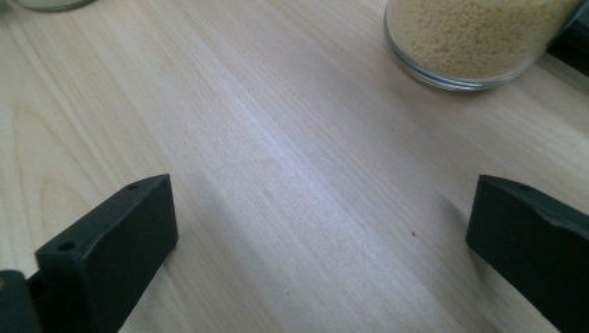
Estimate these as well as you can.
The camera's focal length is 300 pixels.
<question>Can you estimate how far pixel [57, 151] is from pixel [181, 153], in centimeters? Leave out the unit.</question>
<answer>6</answer>
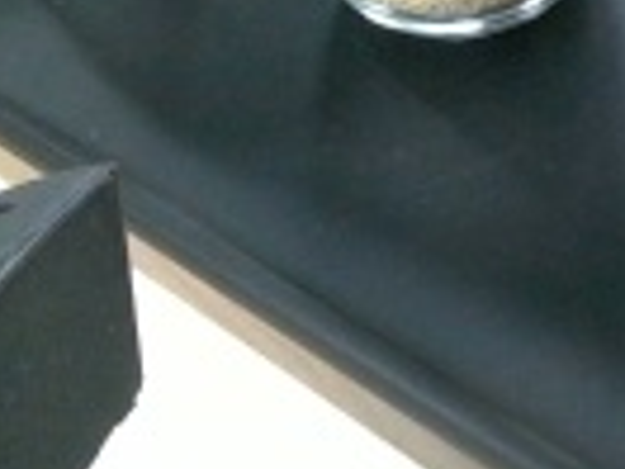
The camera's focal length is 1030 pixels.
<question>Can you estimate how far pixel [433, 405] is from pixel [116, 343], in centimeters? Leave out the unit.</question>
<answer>8</answer>
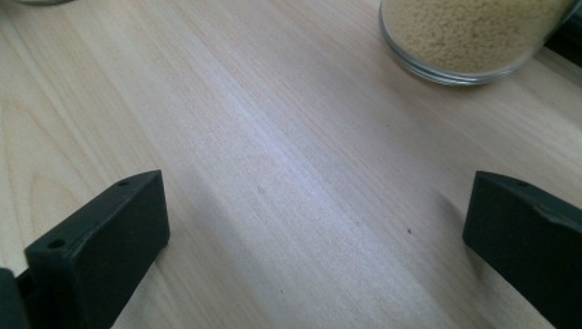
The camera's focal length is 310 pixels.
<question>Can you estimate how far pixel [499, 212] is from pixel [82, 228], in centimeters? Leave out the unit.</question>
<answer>10</answer>
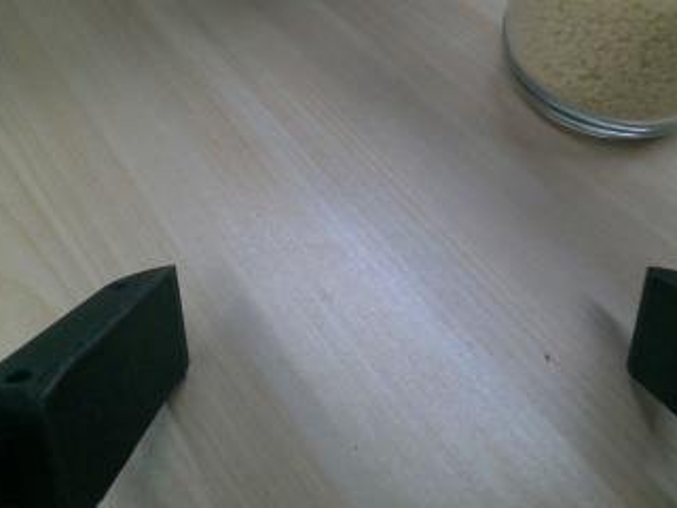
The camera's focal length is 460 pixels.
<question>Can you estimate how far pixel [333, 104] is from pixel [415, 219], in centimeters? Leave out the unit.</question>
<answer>6</answer>
